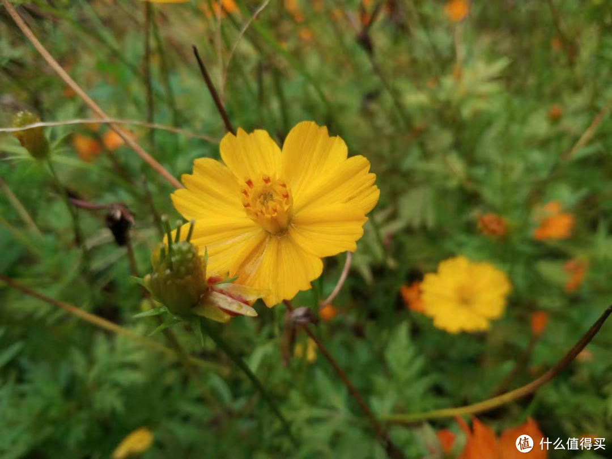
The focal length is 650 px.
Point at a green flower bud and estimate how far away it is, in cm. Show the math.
Pixel: (177, 276)
Edge pixels: (175, 242), (181, 314)
Apparent span = √((181 − 175)² + (314 − 242)²) = 72 px
True span ≈ 1.6 cm
Distance = focal length × true span ÷ apparent span = 650 × 1.6 ÷ 72 = 14.4 cm
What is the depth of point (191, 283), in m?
0.14
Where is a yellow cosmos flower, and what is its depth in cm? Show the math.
Pixel: (276, 206)
Edge pixels: (183, 232), (374, 181)
Apparent span = √((374 − 183)² + (232 − 181)²) = 198 px
True span ≈ 5.1 cm
Distance = focal length × true span ÷ apparent span = 650 × 5.1 ÷ 198 = 16.7 cm
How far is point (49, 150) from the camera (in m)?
0.19
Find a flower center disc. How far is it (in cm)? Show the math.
Pixel: (268, 203)
Edge pixels: (250, 178), (284, 230)
Apparent span = √((284 − 250)² + (230 − 178)²) = 62 px
True span ≈ 1.6 cm
Distance = focal length × true span ÷ apparent span = 650 × 1.6 ÷ 62 = 16.8 cm
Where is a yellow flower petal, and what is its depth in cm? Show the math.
Pixel: (279, 269)
Edge pixels: (236, 273), (322, 264)
Apparent span = √((322 − 236)² + (273 − 264)²) = 86 px
True span ≈ 2.1 cm
Distance = focal length × true span ÷ apparent span = 650 × 2.1 ÷ 86 = 15.9 cm
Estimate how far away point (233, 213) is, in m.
0.17
